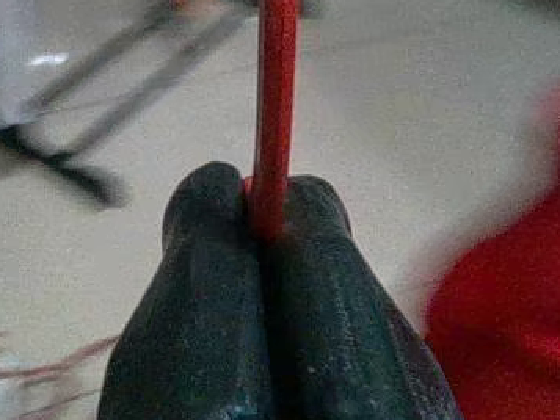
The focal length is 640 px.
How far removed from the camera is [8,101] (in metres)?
0.86

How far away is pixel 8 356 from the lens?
2.546 feet

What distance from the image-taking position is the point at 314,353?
0.210ft

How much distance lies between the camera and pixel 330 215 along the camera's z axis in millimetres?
81

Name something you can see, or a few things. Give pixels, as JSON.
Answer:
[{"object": "red hanger", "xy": [276, 10]}]

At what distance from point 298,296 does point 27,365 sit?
790mm

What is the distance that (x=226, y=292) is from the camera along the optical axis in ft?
0.22

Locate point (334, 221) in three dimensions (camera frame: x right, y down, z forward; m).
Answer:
(0.006, 0.001, 0.080)

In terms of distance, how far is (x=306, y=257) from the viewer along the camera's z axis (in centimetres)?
7.3

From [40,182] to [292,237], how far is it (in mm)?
951

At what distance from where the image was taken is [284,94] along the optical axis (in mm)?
72

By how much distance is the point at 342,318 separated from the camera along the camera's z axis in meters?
0.07

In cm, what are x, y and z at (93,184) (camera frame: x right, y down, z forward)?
(-28.2, -3.8, 93.6)

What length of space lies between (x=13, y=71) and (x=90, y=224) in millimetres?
246
